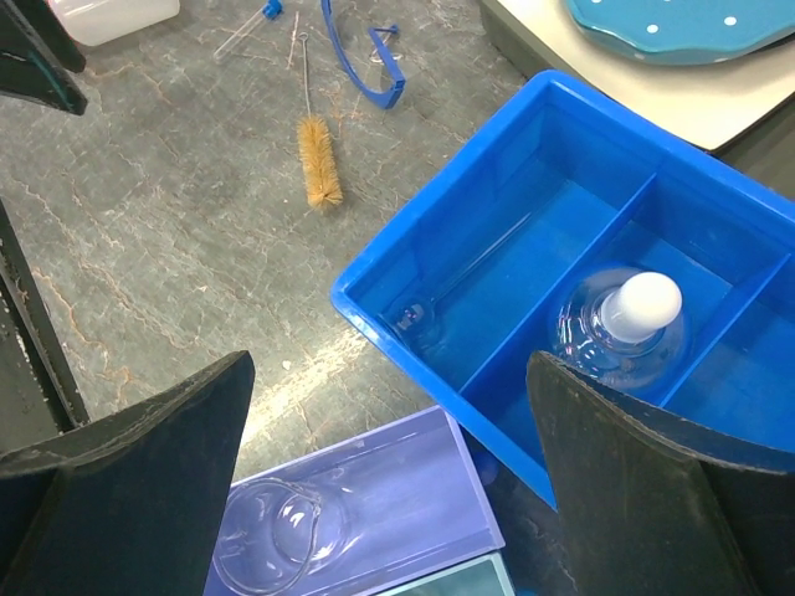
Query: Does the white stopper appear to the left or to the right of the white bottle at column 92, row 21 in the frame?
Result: Right.
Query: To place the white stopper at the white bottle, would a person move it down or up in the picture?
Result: Up.
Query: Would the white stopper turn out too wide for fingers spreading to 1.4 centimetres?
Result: Yes.
